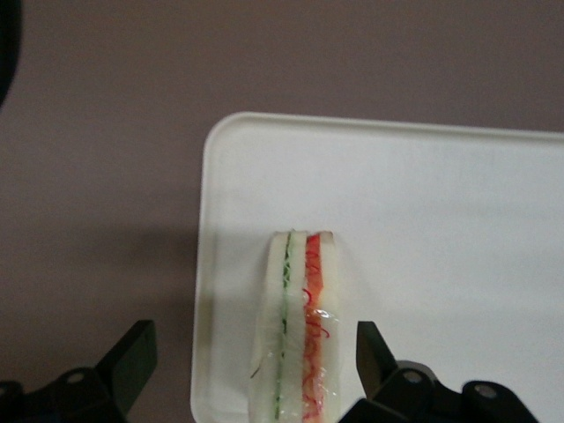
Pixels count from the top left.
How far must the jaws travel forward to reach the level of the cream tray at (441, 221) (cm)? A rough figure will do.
12 cm
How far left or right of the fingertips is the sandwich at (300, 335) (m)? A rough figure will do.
right: 0.02 m
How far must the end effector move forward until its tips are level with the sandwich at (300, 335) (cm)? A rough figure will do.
4 cm
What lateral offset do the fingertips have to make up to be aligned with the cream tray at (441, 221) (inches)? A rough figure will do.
right: 6 in
